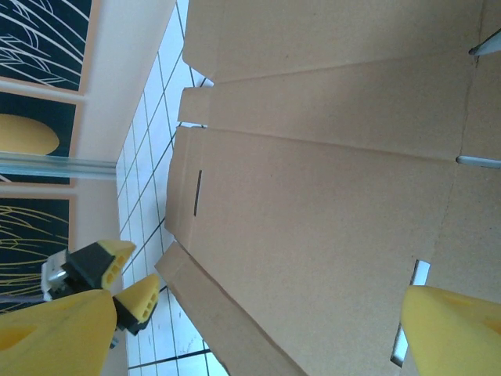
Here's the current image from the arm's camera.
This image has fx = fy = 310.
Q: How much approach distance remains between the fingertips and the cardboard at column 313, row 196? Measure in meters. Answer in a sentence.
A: Only counting the approach direction, the cardboard at column 313, row 196 is forward of the fingertip plane by 0.129m.
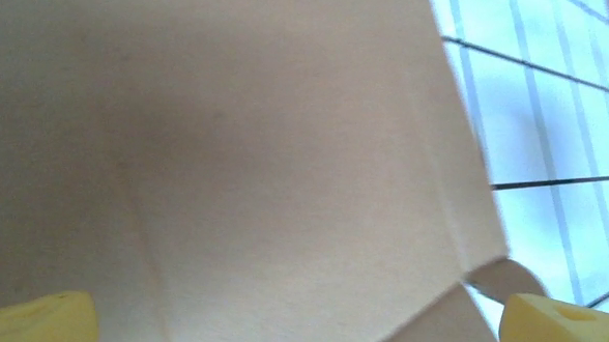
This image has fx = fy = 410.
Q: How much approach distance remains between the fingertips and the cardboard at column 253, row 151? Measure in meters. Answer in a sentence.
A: Only counting the approach direction, the cardboard at column 253, row 151 is forward of the fingertip plane by 0.078m.
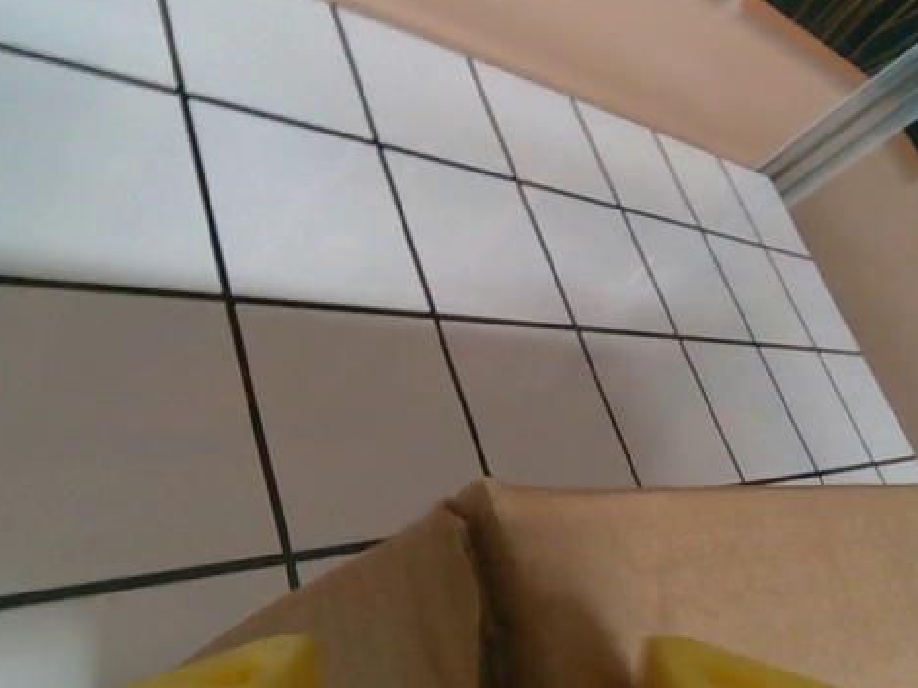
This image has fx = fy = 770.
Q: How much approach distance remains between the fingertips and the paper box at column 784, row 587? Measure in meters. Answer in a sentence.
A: Only counting the approach direction, the paper box at column 784, row 587 is forward of the fingertip plane by 0.027m.
